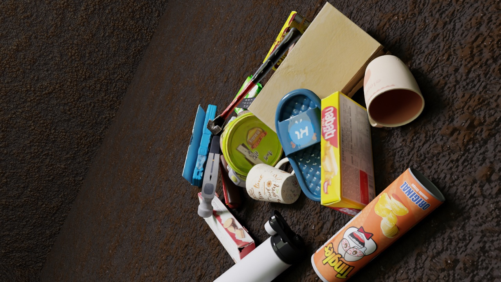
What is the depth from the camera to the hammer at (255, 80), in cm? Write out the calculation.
Edges: (297, 29), (210, 131)
Physical size across the view ≈ 32.8 cm
Apparent size = sqrt((297 - 210)^2 + (131 - 29)^2) = 134 px
Focal length ≈ 360 px
Depth = focal length * physical size / apparent size = 360 * 32.8 / 134 = 88.1 cm
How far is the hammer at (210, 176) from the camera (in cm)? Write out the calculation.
Edges: (216, 135), (204, 217)
Physical size across the view ≈ 22.0 cm
Apparent size = sqrt((216 - 204)^2 + (217 - 135)^2) = 83 px
Depth = focal length * physical size / apparent size = 360 * 22.0 / 83 = 95.4 cm
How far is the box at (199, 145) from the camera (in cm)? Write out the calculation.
Edges: (209, 104), (192, 185)
Physical size across the view ≈ 25.5 cm
Apparent size = sqrt((209 - 192)^2 + (185 - 104)^2) = 83 px
Depth = focal length * physical size / apparent size = 360 * 25.5 / 83 = 110.6 cm
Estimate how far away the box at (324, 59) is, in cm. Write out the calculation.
Edges: (354, 23), (274, 131)
Physical size across the view ≈ 26.4 cm
Apparent size = sqrt((354 - 274)^2 + (131 - 23)^2) = 134 px
Depth = focal length * physical size / apparent size = 360 * 26.4 / 134 = 70.9 cm
